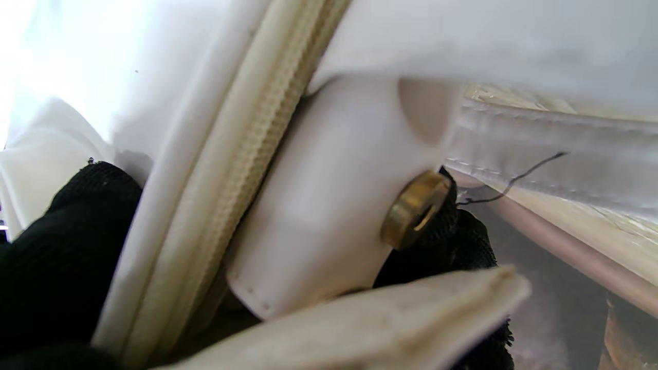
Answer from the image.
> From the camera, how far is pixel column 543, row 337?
36.1 centimeters.
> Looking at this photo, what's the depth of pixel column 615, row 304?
34.2 centimeters.
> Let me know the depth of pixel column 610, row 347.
33.6 centimeters.
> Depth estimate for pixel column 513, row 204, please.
39.8 centimeters.
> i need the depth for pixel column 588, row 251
35.9 centimeters.
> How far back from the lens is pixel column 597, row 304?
34.8 centimeters.
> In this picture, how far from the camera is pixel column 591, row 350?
34.2 centimeters.
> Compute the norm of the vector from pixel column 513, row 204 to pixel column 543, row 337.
17.7 centimeters.
